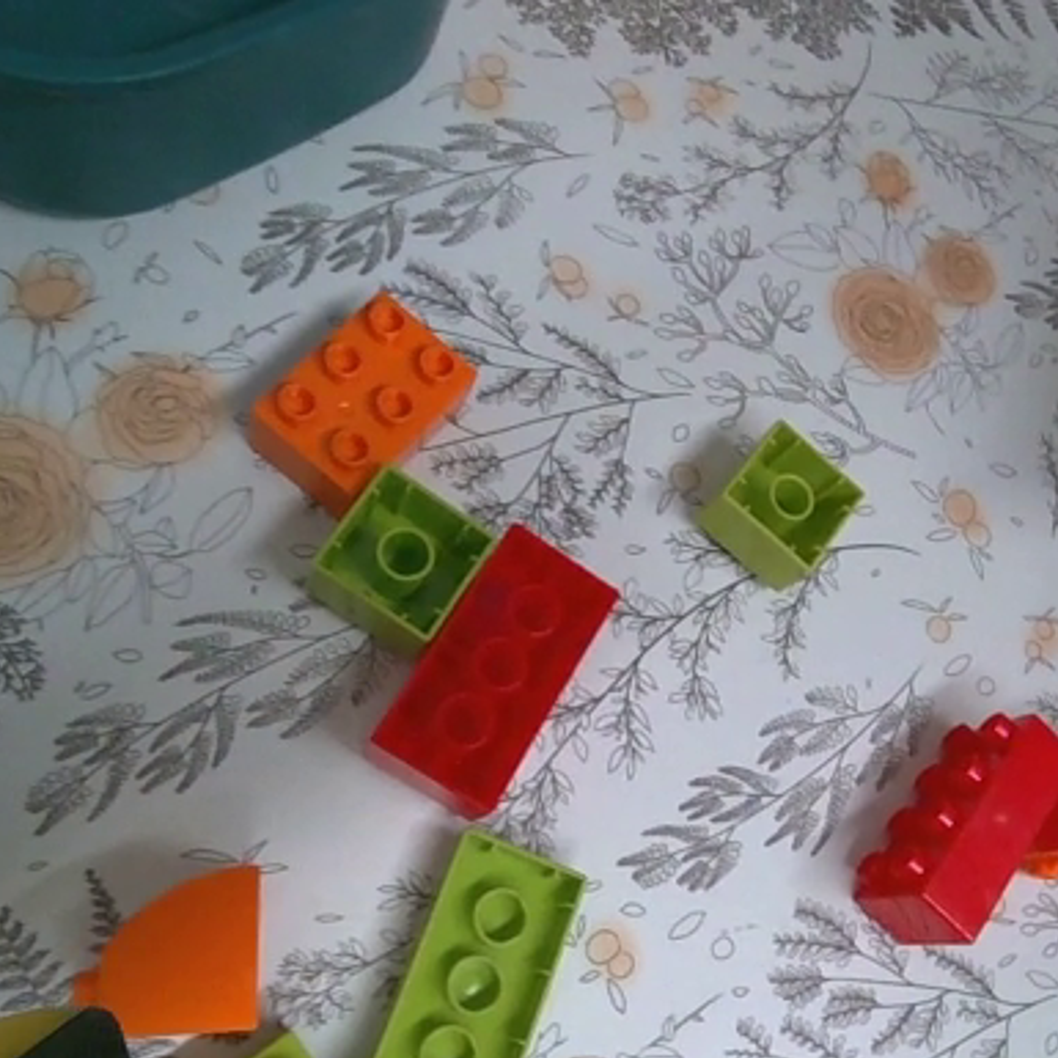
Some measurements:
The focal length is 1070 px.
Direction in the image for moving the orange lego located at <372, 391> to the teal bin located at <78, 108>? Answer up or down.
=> up
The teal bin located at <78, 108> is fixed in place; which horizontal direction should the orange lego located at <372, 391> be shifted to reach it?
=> left
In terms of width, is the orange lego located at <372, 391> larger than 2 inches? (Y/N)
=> N
